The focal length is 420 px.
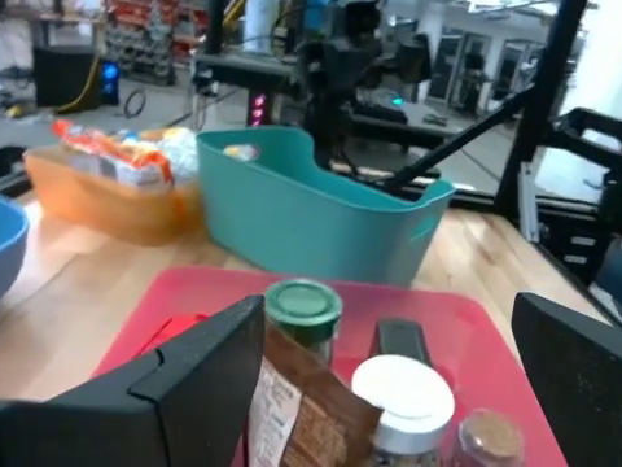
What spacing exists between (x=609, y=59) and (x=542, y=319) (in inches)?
168.84

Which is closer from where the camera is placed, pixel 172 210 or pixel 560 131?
pixel 172 210

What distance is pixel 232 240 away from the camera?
47.7 centimetres

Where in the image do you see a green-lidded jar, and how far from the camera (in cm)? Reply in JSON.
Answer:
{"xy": [303, 301], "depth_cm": 22.7}

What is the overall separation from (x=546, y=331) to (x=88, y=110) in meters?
5.234

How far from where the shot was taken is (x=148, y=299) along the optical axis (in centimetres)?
30.2

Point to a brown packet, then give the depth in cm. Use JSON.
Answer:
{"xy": [311, 414], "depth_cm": 16.3}

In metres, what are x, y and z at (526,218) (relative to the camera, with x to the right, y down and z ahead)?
(0.376, -0.026, 0.697)

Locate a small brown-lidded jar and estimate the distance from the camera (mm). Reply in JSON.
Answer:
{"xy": [491, 435], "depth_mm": 220}

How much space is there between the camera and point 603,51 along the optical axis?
328.1 cm

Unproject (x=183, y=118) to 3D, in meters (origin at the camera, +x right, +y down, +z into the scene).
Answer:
(-1.404, -1.277, 4.834)

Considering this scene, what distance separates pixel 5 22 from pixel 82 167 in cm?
523.2

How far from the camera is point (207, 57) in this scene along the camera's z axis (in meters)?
1.179

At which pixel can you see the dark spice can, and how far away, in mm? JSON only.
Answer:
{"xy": [399, 340], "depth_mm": 249}

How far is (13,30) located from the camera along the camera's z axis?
176.65 inches

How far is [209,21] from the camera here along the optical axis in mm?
1197

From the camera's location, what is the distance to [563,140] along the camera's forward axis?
2.401 feet

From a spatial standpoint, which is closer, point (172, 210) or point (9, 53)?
point (172, 210)

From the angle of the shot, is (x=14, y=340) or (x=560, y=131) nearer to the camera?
(x=14, y=340)

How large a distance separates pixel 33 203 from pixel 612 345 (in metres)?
0.614

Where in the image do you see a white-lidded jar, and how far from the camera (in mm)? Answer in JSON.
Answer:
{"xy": [401, 388], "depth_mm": 176}

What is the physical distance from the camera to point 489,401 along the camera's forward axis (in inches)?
11.63
